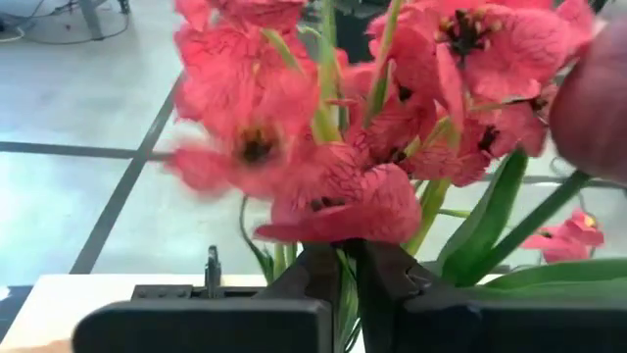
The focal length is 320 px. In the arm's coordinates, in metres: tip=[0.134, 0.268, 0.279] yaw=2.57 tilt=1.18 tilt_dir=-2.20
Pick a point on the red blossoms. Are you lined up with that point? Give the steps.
Red blossoms: pixel (333, 196)
Going straight down, the gripper lands at: (345, 235)
Error right in the image ≈ -0.008 m
Error up in the image ≈ -0.002 m
Image right, in the arm's axes = (cos(yaw), sin(yaw)) = (cos(2.57), sin(2.57)) = (-0.841, 0.541)
Image up, in the arm's axes = (-sin(yaw), cos(yaw)) = (-0.541, -0.841)
Move = error right × image right + error up × image up = -0.008 × (-0.841, 0.541) + (-0.002) × (-0.541, -0.841) = (0.008, -0.003) m
New position = tip + move = (0.134, 0.268) + (0.008, -0.003) = (0.142, 0.265) m
Distance to move = √(0.008² + (-0.003)²) = 0.009 m
Lined up (within 0.02 m)? 0.009 < 0.02, so yes
